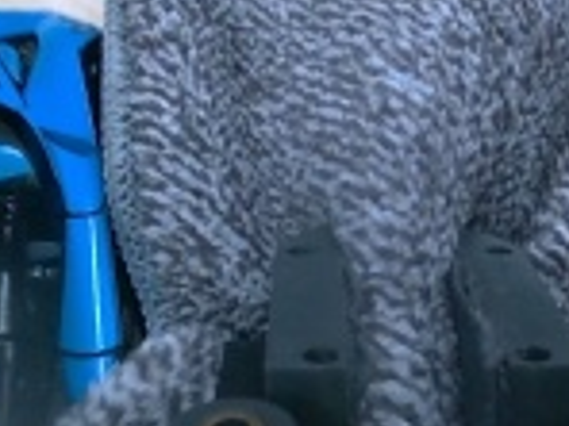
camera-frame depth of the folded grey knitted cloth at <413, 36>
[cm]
~10.2 cm

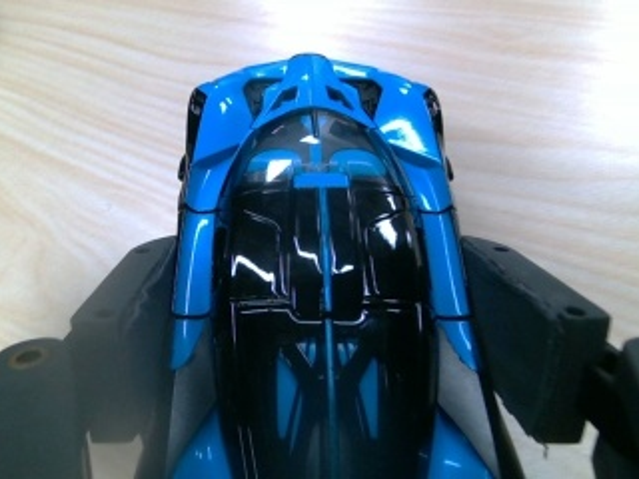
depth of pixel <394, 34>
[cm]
~20.2 cm

